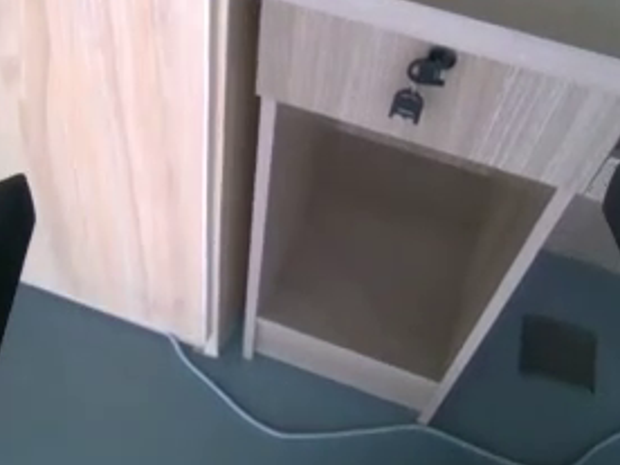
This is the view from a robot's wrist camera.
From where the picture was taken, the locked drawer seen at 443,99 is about 56.3 centimeters away.
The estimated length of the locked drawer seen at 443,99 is 27.4 centimeters.
